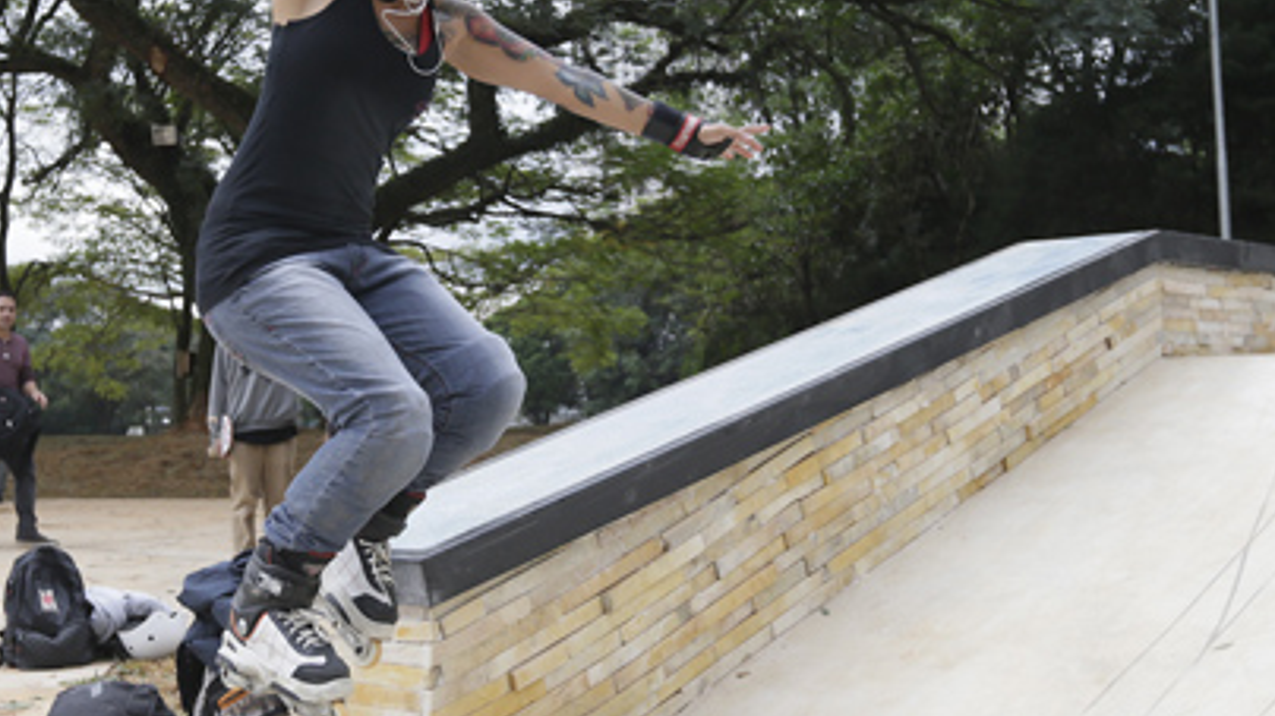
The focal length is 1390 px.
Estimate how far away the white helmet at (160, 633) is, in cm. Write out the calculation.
Endpoints: (125, 654), (193, 616)
Physical size ≈ 36.4 cm
Apparent size = √((193 - 125)² + (654 - 616)²) = 78 px
Distance = focal length · physical size / apparent size = 1390 · 36.4 / 78 = 648.7 cm
